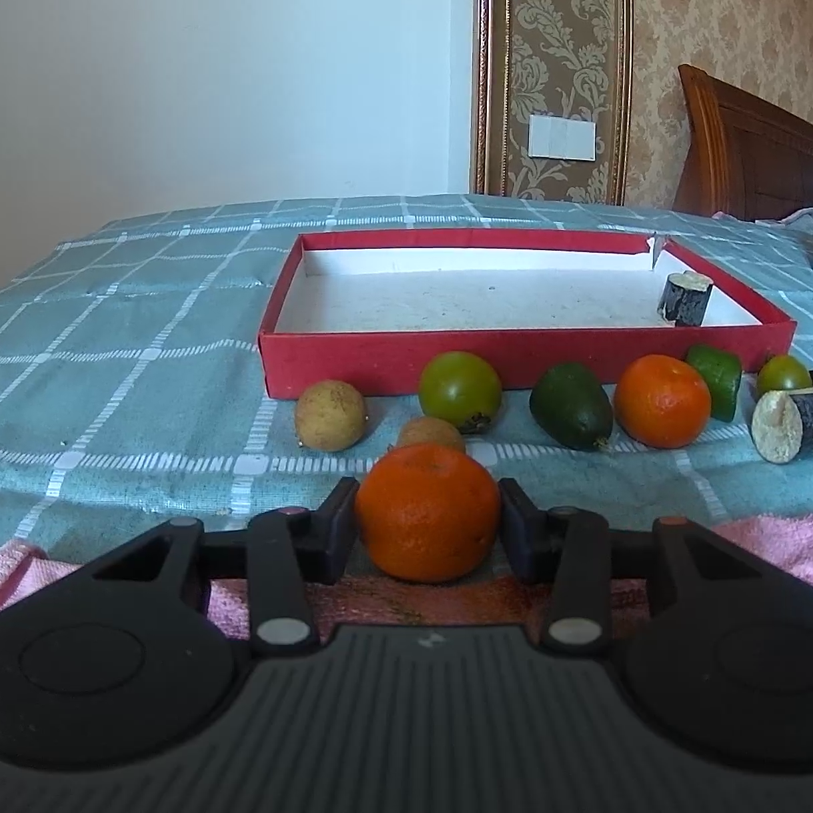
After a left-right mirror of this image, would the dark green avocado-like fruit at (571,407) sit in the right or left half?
left
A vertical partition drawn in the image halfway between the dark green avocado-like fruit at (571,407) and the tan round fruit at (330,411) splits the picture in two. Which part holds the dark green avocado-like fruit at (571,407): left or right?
right
